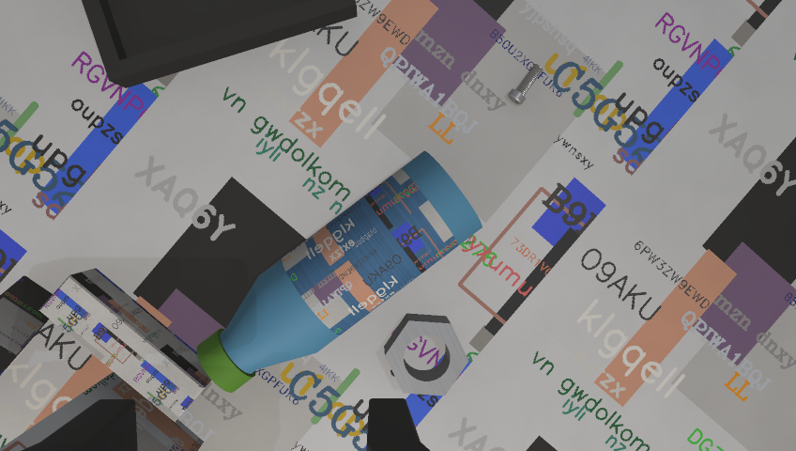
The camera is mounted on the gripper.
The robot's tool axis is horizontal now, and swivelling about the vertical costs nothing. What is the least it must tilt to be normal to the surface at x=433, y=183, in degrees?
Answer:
67
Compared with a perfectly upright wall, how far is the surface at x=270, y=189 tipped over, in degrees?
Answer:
90
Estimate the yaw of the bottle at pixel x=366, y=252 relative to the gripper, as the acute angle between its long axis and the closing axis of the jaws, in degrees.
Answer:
37
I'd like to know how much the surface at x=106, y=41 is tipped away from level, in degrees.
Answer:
1
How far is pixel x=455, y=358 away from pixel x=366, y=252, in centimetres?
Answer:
8.0
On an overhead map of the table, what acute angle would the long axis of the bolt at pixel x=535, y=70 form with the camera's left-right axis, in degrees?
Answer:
53
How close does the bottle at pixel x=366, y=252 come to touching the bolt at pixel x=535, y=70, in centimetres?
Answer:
5.7
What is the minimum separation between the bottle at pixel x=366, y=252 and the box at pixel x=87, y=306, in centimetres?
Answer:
0.9
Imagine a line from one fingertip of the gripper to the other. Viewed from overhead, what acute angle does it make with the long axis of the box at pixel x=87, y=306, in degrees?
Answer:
41
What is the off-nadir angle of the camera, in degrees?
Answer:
4
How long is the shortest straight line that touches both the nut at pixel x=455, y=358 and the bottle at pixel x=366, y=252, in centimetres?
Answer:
1.7
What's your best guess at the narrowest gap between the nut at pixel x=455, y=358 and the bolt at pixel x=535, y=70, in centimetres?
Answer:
12.3
